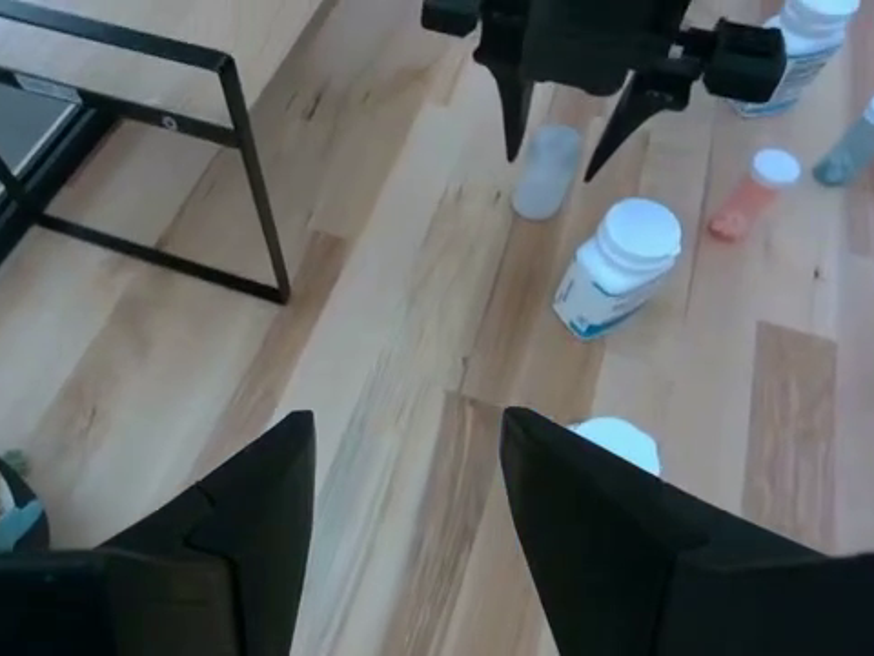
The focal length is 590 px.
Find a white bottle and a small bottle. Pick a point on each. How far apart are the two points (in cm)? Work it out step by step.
White bottle: pixel (625, 257), depth ~ 30.5 cm
Small bottle: pixel (774, 172), depth ~ 35.1 cm
Gap across the image ~ 12.6 cm
Depth gap = 35.1 - 30.5 = 4.6 cm
Straight-line distance = sqrt(gap across the image**2 + depth gap**2) = sqrt(12.6**2 + 4.6**2) = 13.4 cm
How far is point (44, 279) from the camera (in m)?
0.405
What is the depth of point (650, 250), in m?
0.301
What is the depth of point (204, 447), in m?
0.346
